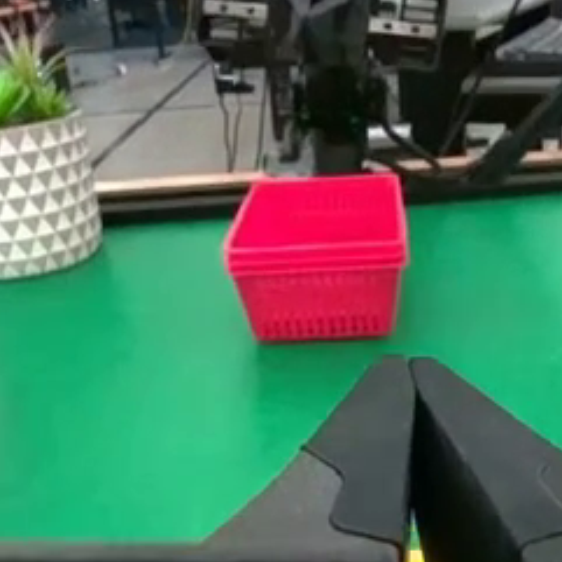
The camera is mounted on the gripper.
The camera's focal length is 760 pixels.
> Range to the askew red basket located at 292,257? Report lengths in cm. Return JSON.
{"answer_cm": 46.2}
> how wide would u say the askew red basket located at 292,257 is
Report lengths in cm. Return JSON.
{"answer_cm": 11.0}
